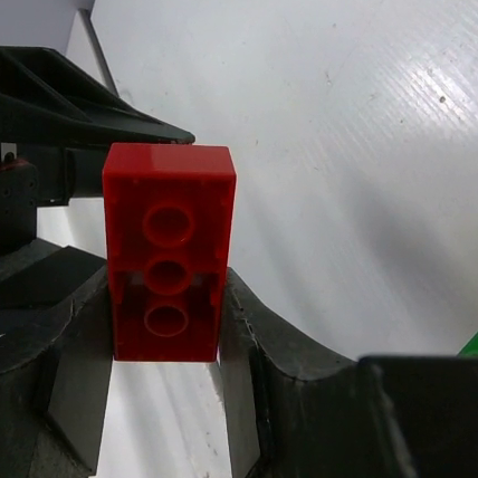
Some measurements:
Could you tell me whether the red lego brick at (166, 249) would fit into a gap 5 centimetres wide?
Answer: yes
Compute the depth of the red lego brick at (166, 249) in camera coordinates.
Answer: From the viewpoint of this photo, the red lego brick at (166, 249) is 4.5 inches away.
